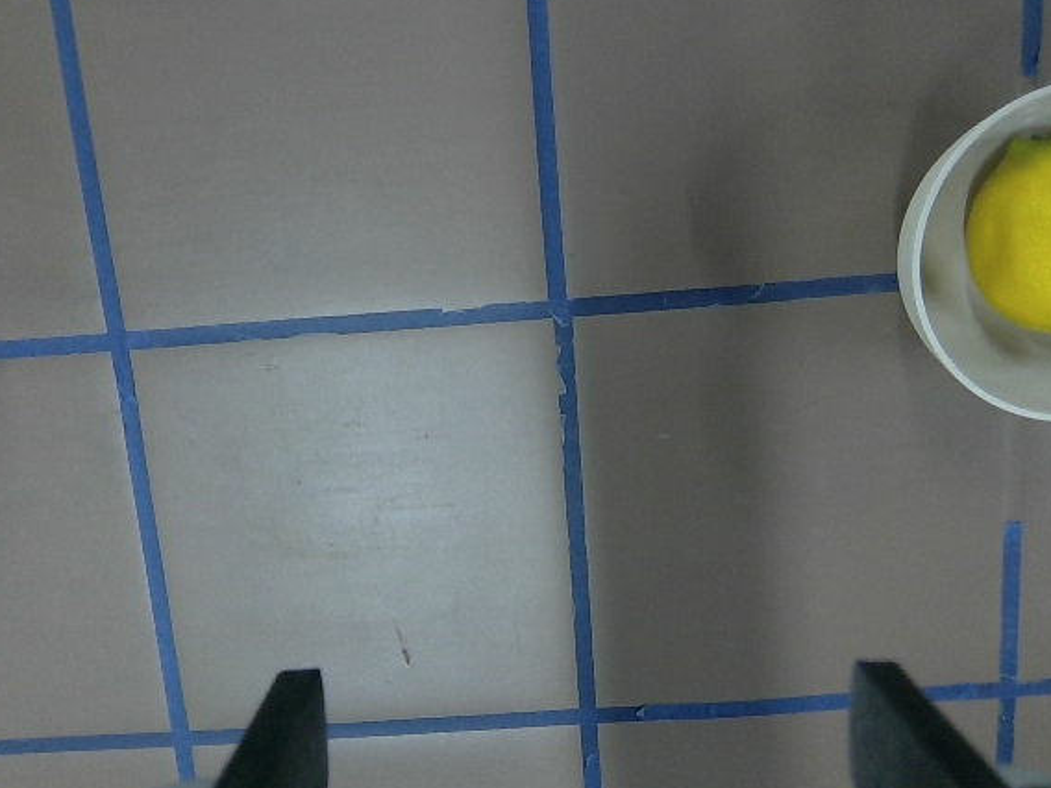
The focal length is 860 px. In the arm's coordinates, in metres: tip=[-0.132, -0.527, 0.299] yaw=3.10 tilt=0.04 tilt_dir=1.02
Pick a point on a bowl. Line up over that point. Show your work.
Bowl: pixel (1038, 376)
Going straight down, the gripper lands at: (552, 399)
Offset right in the image ≈ 0.242 m
Offset up in the image ≈ 0.012 m
Image right, in the arm's axes = (cos(yaw), sin(yaw)) = (cos(3.10), sin(3.10)) = (-0.999, 0.042)
Image up, in the arm's axes = (-sin(yaw), cos(yaw)) = (-0.042, -0.999)
Move = offset right * image right + offset up * image up = 0.242 * (-0.999, 0.042) + 0.012 * (-0.042, -0.999) = (-0.242, -0.002) m
Target = tip + move = (-0.132, -0.527) + (-0.242, -0.002) = (-0.374, -0.529) m
Length of the move = sqrt((-0.242)^2 + (-0.002)^2) = 0.242 m
Lined up already (within 0.02 m)? 0.242 >= 0.02, so no
